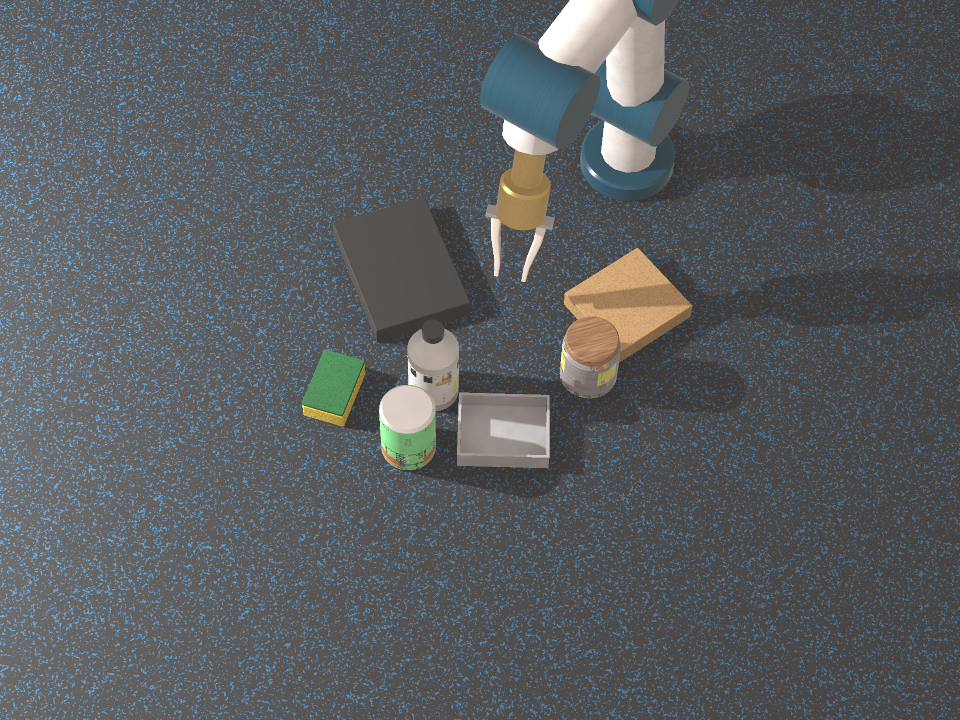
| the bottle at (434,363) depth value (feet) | 8.6 |
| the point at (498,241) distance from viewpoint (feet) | 8.8 |
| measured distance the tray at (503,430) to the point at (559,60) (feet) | 1.7 |
